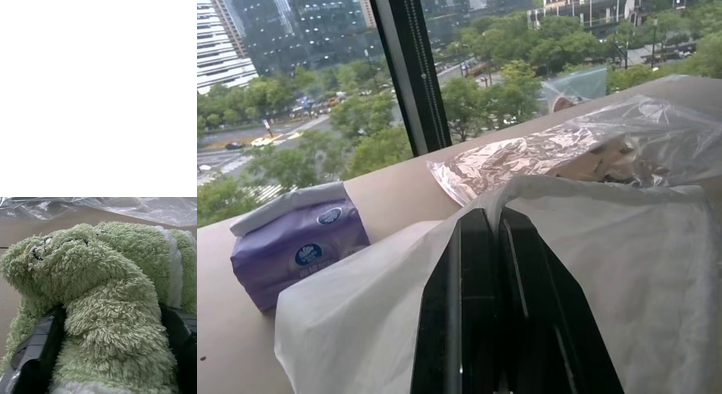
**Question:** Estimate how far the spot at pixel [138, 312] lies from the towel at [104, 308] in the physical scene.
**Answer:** 0.015 m

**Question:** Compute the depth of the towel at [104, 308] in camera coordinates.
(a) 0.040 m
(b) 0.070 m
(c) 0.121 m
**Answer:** (b)

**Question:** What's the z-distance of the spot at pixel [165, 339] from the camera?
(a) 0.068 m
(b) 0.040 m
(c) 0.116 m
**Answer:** (a)

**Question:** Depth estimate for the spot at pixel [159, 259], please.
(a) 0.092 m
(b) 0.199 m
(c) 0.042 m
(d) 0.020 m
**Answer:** (a)

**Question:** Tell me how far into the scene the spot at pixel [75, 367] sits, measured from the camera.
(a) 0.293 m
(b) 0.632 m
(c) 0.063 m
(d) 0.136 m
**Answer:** (c)

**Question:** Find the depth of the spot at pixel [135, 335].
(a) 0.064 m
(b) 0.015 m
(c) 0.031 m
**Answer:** (a)

